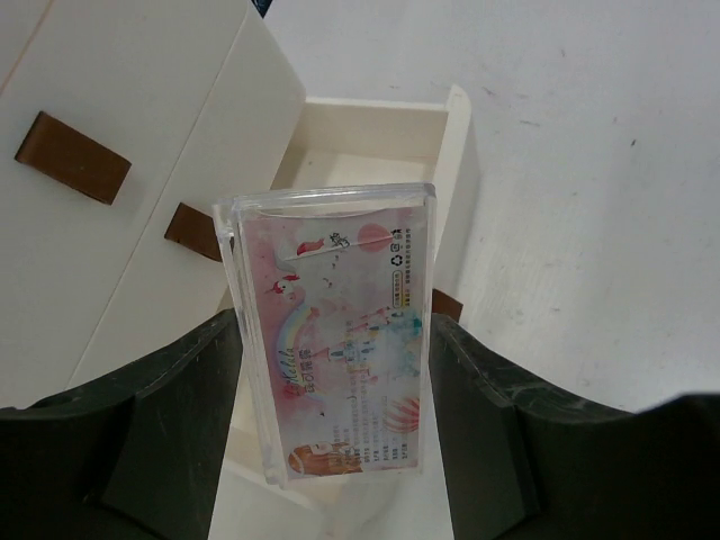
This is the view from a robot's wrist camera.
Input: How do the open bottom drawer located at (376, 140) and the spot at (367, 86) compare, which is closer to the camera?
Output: The open bottom drawer located at (376, 140)
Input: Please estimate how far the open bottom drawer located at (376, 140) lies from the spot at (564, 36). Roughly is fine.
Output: About 17 cm
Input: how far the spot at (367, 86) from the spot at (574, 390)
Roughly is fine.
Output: About 29 cm
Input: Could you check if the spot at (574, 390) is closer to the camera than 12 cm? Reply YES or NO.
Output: NO
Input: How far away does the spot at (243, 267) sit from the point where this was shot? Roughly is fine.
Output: About 13 cm
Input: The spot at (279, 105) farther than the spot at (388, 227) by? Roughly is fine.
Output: About 15 cm
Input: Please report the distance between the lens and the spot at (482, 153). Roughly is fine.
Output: About 33 cm
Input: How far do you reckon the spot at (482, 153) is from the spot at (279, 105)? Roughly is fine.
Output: About 15 cm
